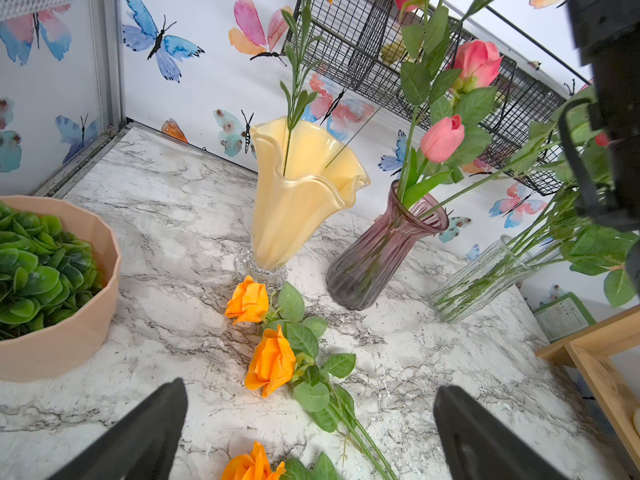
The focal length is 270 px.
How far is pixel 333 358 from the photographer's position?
38.1 centimetres

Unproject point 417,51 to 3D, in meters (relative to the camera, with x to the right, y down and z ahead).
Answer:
(0.121, -0.220, 0.345)

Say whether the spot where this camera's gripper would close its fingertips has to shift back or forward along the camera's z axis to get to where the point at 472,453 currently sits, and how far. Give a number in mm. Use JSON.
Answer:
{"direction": "back", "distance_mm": 18}

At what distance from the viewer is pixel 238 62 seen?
0.500 m

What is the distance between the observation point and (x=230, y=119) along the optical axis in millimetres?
570

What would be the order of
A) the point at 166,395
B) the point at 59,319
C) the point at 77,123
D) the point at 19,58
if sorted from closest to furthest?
the point at 166,395
the point at 59,319
the point at 19,58
the point at 77,123

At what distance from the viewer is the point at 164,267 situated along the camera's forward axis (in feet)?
1.251

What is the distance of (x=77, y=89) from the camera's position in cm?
43.6

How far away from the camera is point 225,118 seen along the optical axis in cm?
56.8

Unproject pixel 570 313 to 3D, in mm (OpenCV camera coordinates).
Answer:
(690, 192, 768)

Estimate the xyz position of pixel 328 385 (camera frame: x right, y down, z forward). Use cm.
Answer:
(1.0, 17.8, 34.8)

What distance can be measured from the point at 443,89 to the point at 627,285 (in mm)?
377

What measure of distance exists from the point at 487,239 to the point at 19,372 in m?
0.965

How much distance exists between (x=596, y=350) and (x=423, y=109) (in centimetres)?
68.6

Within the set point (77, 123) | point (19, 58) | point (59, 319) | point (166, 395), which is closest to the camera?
point (166, 395)

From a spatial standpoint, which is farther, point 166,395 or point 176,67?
point 176,67

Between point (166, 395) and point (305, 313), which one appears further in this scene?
point (305, 313)

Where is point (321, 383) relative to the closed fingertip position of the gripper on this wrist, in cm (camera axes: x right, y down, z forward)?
(0.4, 12.0, 24.7)

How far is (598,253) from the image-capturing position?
1.436 feet

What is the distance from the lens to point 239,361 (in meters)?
0.349

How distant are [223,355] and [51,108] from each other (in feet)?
1.447

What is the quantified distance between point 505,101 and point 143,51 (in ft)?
2.295

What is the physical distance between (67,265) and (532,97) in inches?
30.47

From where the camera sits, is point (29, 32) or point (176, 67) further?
point (176, 67)

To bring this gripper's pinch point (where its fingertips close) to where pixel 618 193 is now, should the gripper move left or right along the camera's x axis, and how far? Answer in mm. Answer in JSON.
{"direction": "right", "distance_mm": 180}

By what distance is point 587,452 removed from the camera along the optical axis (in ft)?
1.740

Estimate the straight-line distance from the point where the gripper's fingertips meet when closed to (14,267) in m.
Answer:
0.256
